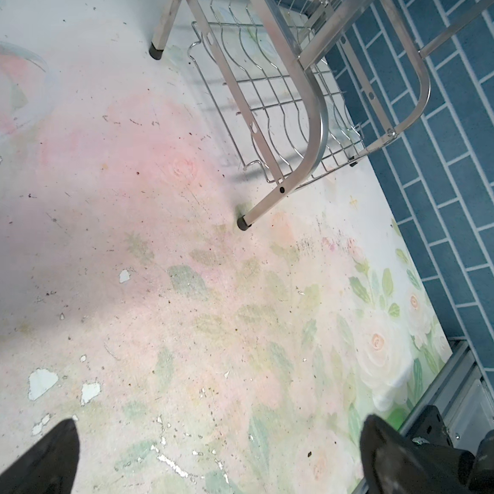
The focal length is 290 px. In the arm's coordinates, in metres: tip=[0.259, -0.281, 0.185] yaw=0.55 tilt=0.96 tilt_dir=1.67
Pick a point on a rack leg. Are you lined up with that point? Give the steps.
Rack leg: at (176, 1)
Where the gripper would land if it went straight down: (107, 393)
Error right in the picture ≈ 0.005 m
Error up in the picture ≈ 0.352 m
Picture right, in the arm's axes = (cos(yaw), sin(yaw)) = (cos(0.55), sin(0.55)) = (0.853, 0.523)
Picture up, in the arm's axes = (-sin(yaw), cos(yaw)) = (-0.523, 0.853)
Move = error right * picture right + error up * picture up = 0.005 * (0.853, 0.523) + 0.352 * (-0.523, 0.853) = (-0.180, 0.303) m
New position = tip + move = (0.259, -0.281) + (-0.180, 0.303) = (0.079, 0.022) m
Distance to move = sqrt((-0.180)^2 + 0.303^2) = 0.352 m
Lined up (within 0.02 m)? 0.352 >= 0.02, so no
